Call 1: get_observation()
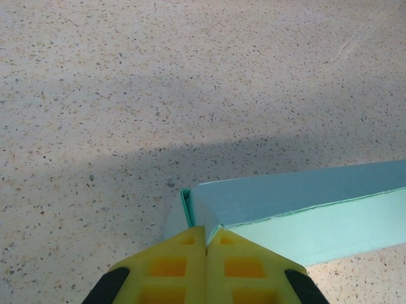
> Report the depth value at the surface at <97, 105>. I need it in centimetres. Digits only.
23.1
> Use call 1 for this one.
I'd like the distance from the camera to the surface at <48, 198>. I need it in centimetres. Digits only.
18.5
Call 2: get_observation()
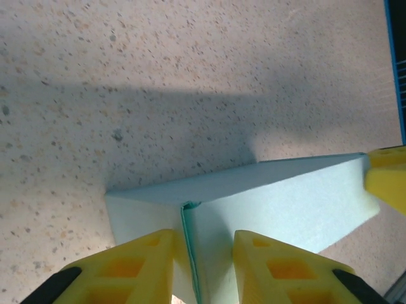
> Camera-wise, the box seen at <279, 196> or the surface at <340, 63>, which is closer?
box seen at <279, 196>
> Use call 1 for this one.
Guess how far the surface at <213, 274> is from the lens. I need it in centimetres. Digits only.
6.1
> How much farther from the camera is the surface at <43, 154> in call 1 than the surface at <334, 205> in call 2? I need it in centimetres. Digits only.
6.1
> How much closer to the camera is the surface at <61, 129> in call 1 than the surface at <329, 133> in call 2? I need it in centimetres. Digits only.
14.7
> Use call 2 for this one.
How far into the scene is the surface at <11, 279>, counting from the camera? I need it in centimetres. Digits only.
13.3
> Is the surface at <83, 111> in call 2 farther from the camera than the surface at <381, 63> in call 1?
No.
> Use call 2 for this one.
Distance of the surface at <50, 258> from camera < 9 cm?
No.
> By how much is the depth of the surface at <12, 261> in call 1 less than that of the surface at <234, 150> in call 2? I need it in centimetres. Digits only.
7.8
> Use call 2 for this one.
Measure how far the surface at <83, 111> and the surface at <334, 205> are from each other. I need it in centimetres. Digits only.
16.5
